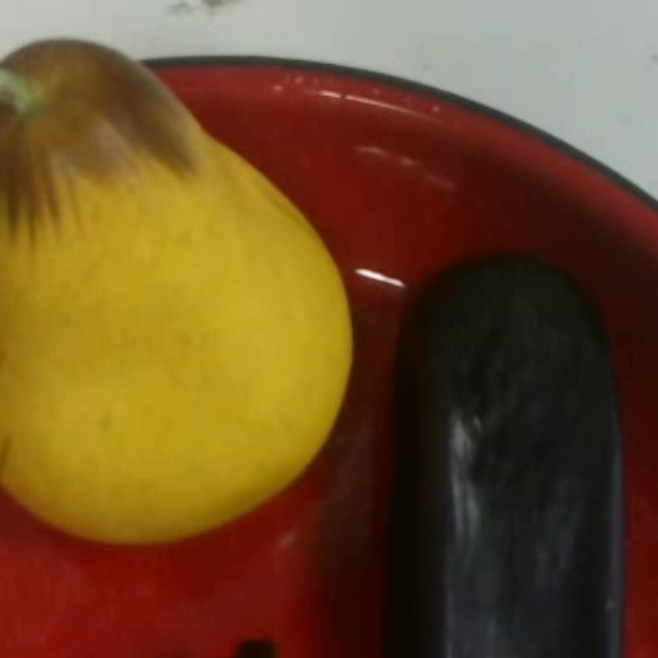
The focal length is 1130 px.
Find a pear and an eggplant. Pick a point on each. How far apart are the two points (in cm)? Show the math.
Pear: at (133, 322), depth ≈ 15.4 cm
Eggplant: at (507, 528), depth ≈ 18.2 cm
Difference across the image ≈ 6.3 cm
Depth difference = 18.2 - 15.4 = 2.8 cm
Straight-line distance = √(difference across the image² + depth difference²) = √(6.3² + 2.8²) = 6.9 cm
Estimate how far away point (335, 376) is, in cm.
17.7
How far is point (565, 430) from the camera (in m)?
0.186
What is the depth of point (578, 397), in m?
0.187
